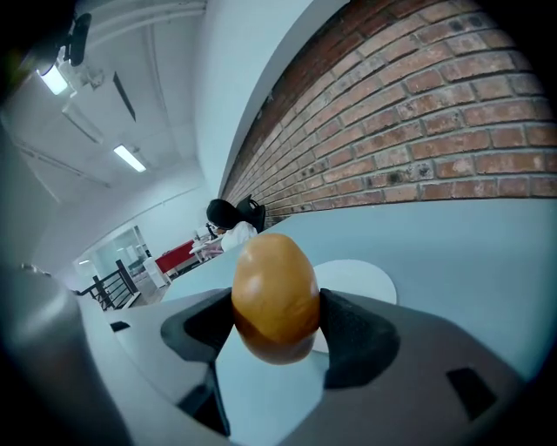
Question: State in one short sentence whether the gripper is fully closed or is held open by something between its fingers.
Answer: The gripper is not fully closed, as its fingers are held apart by a rounded orange-brown object between them.

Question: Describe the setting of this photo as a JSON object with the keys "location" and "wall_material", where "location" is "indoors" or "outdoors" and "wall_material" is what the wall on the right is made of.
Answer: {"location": "indoors", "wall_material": "brick"}

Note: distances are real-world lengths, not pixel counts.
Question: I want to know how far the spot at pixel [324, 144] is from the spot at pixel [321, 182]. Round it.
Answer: roughly 17 cm

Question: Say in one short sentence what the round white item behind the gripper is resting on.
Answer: The round white item is resting on a pale blue surface.

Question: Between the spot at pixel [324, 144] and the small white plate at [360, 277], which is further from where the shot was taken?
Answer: The farther one is the spot at pixel [324, 144].

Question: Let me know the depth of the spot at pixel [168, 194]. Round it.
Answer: 315 cm.

